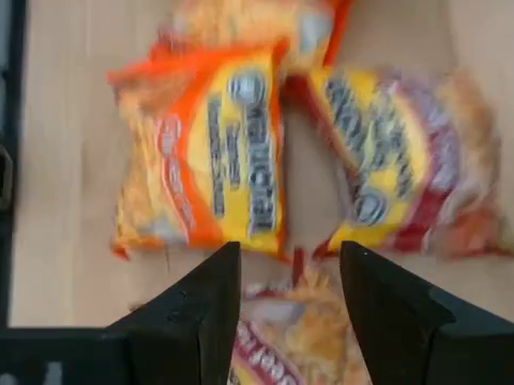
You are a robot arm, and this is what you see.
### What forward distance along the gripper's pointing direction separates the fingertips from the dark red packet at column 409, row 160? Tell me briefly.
6.5cm forward.

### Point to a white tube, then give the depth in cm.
I'd need a view that shows the white tube, and this one doesn't.

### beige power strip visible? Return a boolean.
False

